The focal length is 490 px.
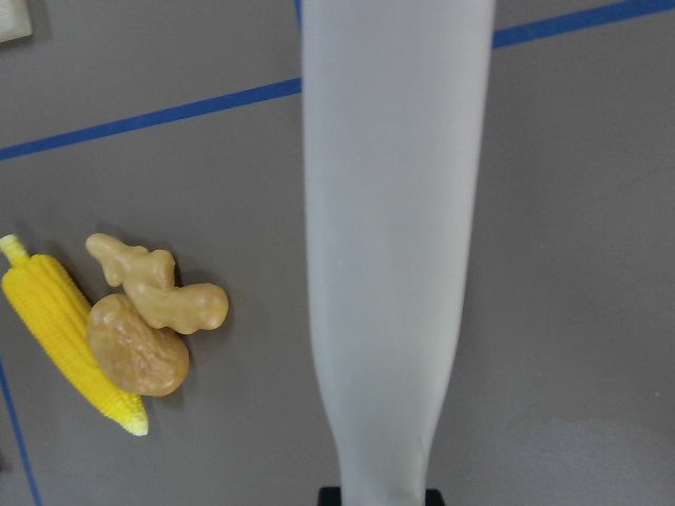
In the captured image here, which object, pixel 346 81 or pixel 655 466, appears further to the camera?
pixel 655 466

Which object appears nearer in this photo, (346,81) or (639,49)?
(346,81)

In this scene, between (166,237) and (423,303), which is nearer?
(423,303)

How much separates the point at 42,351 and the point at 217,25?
355 mm

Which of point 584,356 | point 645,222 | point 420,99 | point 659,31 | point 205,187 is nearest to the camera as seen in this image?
point 420,99

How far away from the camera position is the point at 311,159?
137 millimetres

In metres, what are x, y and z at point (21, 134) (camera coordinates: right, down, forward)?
(-0.279, -0.103, 0.428)

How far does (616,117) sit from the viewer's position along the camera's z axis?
0.943 feet

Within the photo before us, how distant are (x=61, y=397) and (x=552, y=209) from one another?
48.0 cm

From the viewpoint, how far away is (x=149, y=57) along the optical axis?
374 mm

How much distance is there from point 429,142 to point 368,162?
17 mm

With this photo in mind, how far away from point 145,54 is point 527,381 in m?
0.372

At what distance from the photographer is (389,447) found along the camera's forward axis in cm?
13.0

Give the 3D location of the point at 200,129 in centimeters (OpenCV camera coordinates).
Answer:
(-10.5, -9.4, 37.3)

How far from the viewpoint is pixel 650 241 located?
0.972 feet

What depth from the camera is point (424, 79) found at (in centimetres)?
12.3

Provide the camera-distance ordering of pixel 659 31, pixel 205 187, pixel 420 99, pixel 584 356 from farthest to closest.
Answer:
1. pixel 205 187
2. pixel 584 356
3. pixel 659 31
4. pixel 420 99

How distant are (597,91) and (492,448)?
0.252 metres

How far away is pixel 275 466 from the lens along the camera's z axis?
1.381 feet

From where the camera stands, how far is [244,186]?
0.373 m

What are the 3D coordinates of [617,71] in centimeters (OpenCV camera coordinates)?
(16.2, -10.5, 28.2)

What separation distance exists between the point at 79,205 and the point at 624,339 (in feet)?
1.431

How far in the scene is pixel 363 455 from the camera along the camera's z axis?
132 mm
